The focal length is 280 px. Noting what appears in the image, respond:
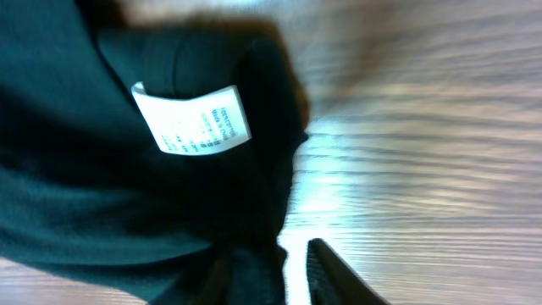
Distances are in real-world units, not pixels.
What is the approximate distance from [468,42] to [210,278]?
108mm

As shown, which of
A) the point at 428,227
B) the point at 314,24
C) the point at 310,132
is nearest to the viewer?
the point at 314,24

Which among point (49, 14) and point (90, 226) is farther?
point (90, 226)

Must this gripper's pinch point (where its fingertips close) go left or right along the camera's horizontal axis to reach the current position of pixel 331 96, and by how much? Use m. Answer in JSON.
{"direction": "right", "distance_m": 0.025}

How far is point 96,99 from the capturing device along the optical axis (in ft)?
0.377

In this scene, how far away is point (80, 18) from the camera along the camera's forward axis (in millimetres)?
101

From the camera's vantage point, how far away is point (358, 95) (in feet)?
0.351

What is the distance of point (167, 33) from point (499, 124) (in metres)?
0.131

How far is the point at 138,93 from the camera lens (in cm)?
10.3

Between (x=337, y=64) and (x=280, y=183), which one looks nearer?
(x=337, y=64)

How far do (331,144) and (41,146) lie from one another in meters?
0.141

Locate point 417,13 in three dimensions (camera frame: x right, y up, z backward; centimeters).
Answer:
(4.7, 4.4, -8.7)

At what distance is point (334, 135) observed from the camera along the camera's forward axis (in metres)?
0.120

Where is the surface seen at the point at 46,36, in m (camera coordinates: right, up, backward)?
(-0.085, 0.044, -0.104)

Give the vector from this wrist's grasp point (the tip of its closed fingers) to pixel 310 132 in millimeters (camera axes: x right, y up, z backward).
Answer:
(19, 43, -27)

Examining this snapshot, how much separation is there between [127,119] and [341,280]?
0.105 meters

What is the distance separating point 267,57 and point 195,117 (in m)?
0.035

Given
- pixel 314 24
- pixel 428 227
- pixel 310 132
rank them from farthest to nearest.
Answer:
1. pixel 428 227
2. pixel 310 132
3. pixel 314 24

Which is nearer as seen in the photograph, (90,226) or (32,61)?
(32,61)

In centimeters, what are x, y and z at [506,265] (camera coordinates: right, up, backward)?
(13.3, -6.4, -15.2)

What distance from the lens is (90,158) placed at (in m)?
0.134

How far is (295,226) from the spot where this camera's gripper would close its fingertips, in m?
0.070

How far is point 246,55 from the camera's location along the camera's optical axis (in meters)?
0.100

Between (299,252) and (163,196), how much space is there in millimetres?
94

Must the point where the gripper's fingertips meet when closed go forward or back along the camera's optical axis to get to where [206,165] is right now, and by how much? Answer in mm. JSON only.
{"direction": "forward", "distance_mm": 29}

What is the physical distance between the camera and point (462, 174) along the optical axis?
0.121m

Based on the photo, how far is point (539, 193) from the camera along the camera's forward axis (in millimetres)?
120
